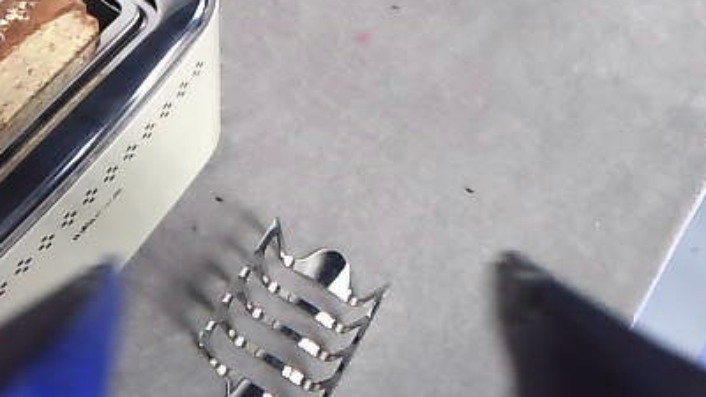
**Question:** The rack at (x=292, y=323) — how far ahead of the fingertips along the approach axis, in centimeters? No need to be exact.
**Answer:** 30 cm

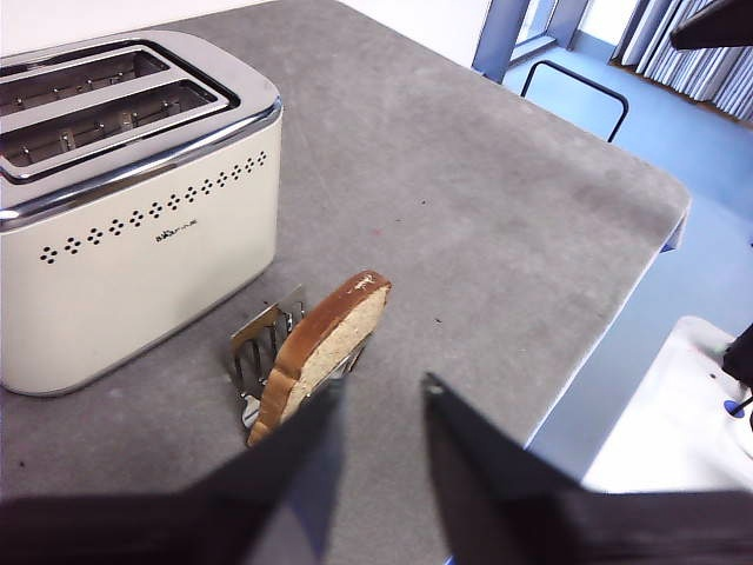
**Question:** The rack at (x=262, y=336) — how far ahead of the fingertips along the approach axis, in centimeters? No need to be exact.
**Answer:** 31 cm

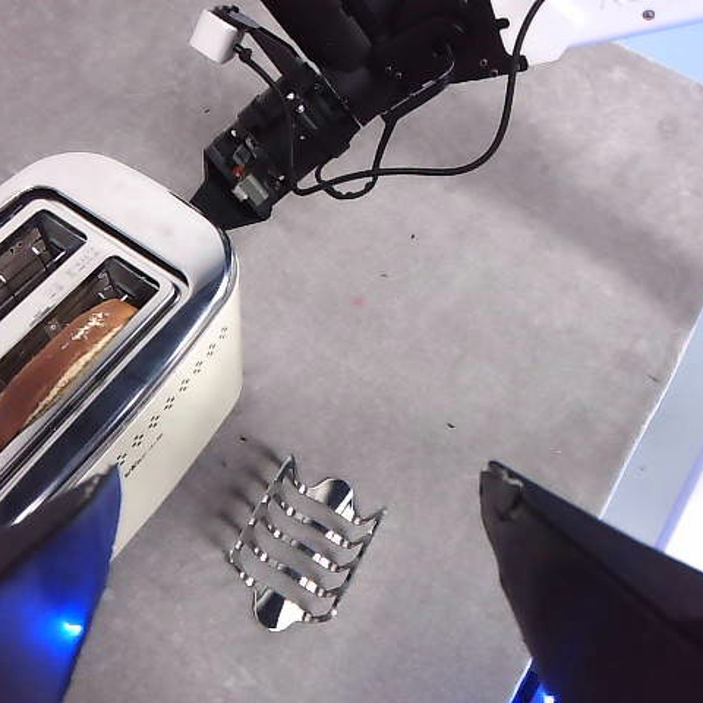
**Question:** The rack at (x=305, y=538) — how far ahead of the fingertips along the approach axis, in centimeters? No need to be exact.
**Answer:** 29 cm

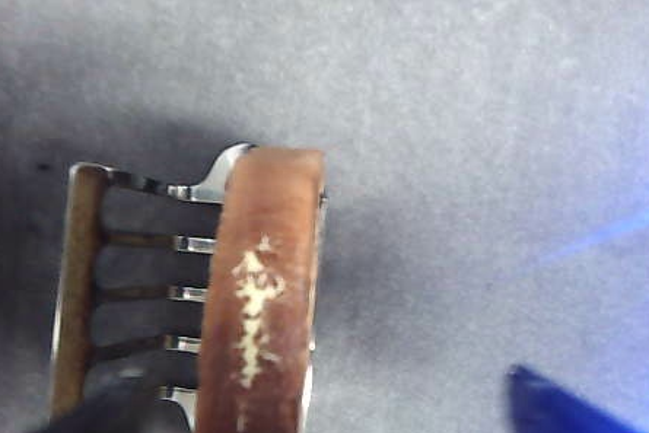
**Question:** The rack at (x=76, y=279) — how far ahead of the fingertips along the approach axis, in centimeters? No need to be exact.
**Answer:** 10 cm

